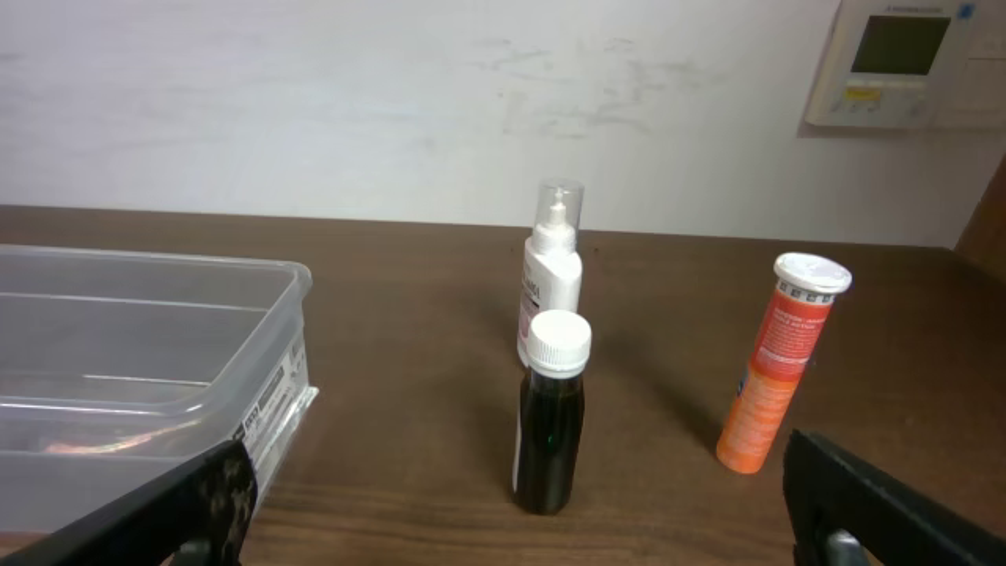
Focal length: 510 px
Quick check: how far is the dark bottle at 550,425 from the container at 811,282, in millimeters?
144 mm
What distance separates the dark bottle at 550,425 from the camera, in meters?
0.247 m
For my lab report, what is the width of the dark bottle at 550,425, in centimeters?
3.1 cm
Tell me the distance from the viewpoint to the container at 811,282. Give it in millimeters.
245 mm
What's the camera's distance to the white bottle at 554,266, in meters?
0.337 m
